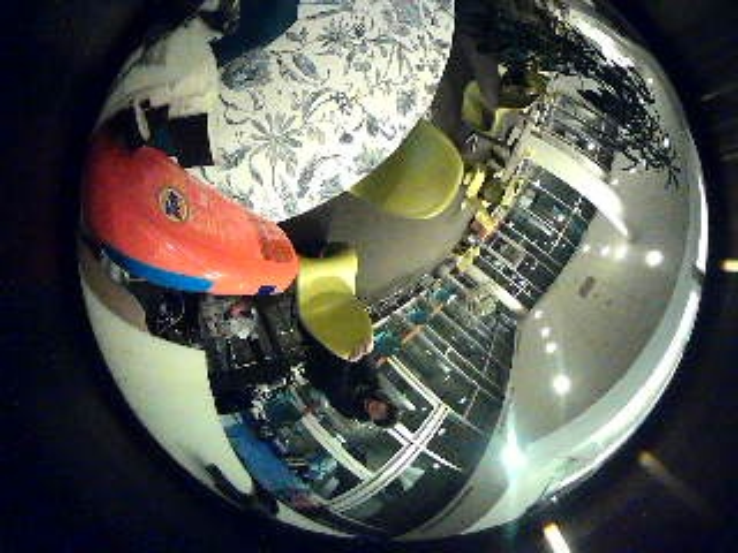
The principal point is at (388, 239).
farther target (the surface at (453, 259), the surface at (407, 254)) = surface at (453, 259)
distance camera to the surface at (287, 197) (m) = 0.34
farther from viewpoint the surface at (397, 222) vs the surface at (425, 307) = surface at (425, 307)
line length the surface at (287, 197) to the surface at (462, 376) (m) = 5.30
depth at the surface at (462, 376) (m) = 3.43
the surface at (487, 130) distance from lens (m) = 1.98
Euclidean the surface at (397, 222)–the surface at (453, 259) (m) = 3.87
